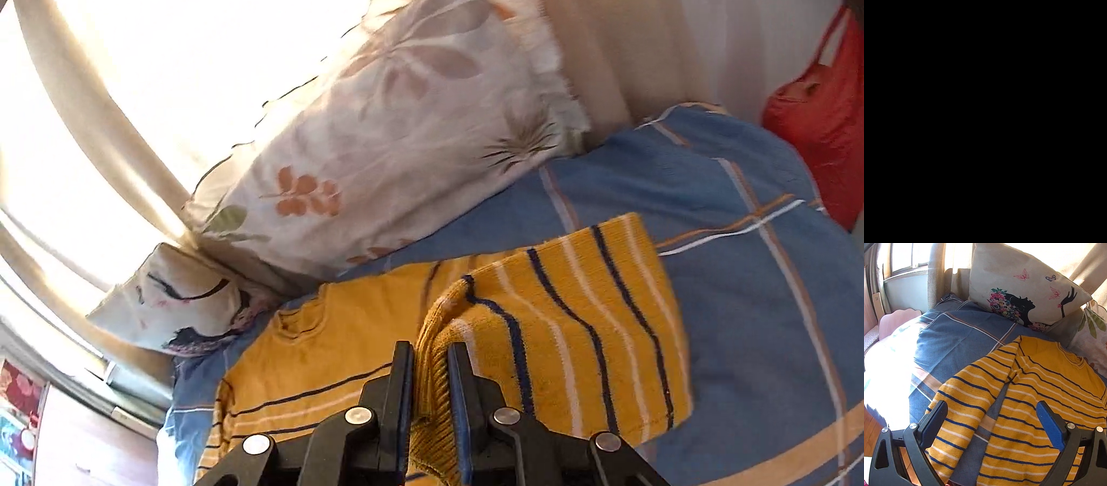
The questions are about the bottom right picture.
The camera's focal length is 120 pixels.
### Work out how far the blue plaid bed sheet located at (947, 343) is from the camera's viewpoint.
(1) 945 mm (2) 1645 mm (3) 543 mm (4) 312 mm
4

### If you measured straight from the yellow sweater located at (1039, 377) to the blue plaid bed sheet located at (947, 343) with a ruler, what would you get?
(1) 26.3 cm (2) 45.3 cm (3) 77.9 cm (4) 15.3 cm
1

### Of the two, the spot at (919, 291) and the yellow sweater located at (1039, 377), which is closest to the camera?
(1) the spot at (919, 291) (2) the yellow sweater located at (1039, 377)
2

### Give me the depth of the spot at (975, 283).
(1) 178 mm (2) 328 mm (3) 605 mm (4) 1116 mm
2

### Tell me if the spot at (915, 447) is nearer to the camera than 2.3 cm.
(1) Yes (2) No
2

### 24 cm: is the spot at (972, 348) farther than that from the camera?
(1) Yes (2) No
1

